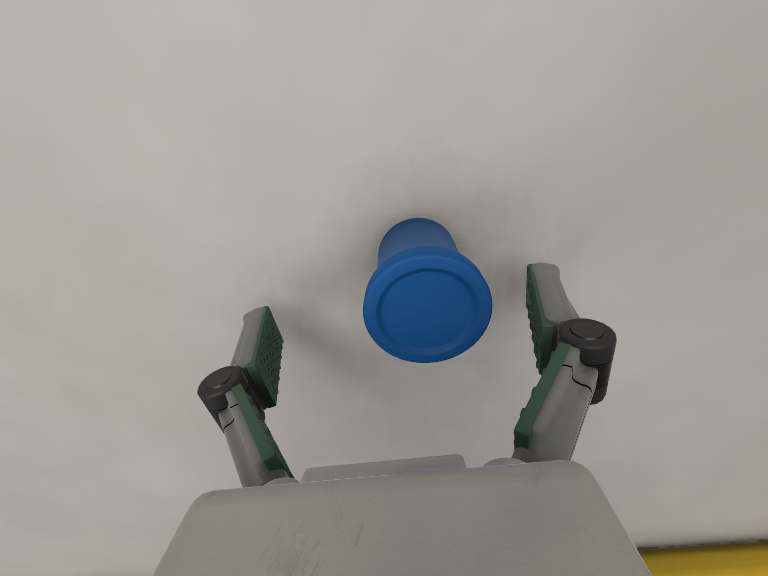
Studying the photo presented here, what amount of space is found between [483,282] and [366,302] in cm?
4.2

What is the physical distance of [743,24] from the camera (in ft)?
0.385

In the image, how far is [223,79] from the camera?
0.428 ft

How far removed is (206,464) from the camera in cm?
26.3

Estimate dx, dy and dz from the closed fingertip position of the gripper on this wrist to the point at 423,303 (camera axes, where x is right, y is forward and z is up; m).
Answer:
(0.009, -0.045, 0.004)

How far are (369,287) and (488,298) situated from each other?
0.043 meters

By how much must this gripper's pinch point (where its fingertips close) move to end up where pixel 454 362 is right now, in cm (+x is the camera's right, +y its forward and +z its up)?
(4.1, 4.3, -4.0)

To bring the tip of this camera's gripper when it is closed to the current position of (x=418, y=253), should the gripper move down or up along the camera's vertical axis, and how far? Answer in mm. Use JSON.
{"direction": "up", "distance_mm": 22}

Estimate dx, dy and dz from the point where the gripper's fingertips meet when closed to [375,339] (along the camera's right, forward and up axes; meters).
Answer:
(-0.009, -0.039, -0.010)

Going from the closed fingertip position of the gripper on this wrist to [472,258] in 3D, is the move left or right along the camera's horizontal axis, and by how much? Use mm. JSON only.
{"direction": "right", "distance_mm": 43}

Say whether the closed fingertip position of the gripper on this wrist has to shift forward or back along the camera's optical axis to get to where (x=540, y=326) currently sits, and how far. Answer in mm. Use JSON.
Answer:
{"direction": "back", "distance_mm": 49}

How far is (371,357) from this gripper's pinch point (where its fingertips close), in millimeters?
58

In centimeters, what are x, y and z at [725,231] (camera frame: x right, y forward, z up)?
(17.5, 15.5, 2.9)

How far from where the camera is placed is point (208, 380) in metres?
0.112

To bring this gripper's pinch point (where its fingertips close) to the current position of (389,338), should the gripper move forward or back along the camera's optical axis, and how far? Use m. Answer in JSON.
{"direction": "back", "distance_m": 0.038}

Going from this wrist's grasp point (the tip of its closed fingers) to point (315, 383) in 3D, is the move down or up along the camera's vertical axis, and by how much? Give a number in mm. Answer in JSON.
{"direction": "down", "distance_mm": 58}

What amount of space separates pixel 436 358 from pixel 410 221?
0.068 m

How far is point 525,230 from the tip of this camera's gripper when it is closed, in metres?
0.079

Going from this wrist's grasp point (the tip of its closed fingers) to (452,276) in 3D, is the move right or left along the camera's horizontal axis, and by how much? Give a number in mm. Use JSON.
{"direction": "right", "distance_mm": 18}

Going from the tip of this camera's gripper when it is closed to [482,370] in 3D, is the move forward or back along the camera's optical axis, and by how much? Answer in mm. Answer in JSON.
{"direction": "forward", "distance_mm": 46}
